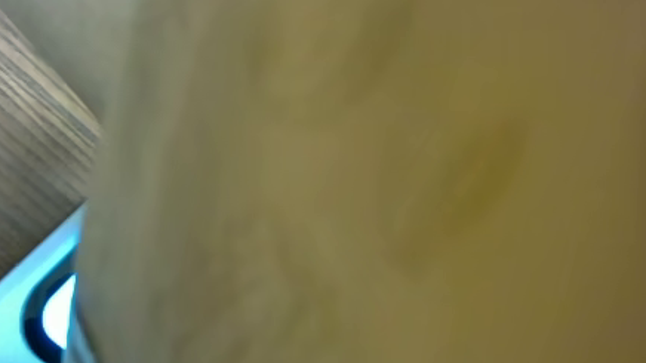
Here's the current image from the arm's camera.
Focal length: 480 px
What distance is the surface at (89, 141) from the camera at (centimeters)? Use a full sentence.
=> The camera sees the surface at (89, 141) at a depth of 24.8 cm.
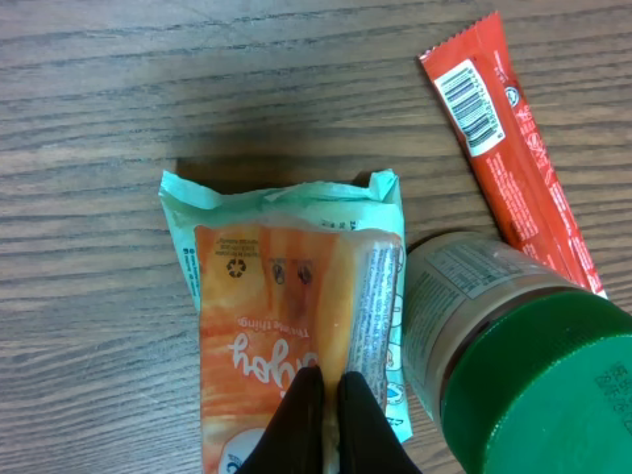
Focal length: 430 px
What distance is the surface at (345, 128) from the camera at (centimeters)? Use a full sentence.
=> The camera sees the surface at (345, 128) at a depth of 15.3 cm.
